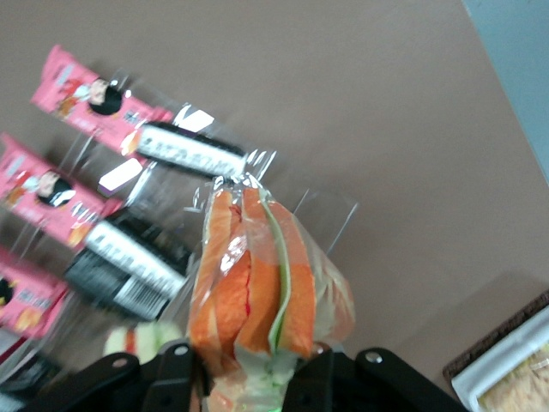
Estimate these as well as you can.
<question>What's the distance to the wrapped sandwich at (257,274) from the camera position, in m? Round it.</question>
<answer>0.13 m.</answer>
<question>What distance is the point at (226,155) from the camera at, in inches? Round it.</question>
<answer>9 in.</answer>
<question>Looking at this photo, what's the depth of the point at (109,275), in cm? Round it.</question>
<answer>24 cm.</answer>
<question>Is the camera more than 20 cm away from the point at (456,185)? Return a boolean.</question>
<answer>True</answer>
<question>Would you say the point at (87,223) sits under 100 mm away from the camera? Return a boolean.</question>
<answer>False</answer>
